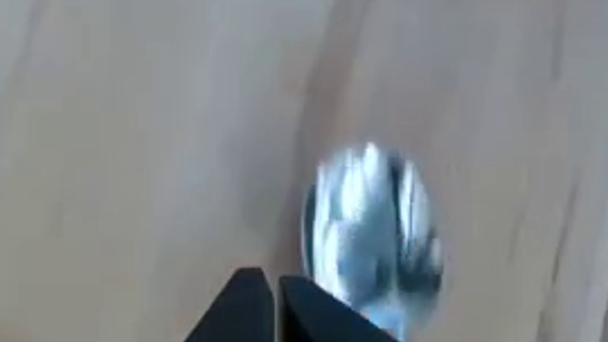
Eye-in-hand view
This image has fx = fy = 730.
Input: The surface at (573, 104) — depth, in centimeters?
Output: approximately 21.9 centimeters
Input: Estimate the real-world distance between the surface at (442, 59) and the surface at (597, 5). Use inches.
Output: approximately 2.0 inches
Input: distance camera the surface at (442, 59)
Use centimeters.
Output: approximately 21.3 centimeters
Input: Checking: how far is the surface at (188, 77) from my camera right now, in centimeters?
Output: approximately 19.8 centimeters
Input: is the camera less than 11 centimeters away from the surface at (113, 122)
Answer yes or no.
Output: no
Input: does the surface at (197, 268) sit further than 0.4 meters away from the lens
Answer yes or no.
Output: no
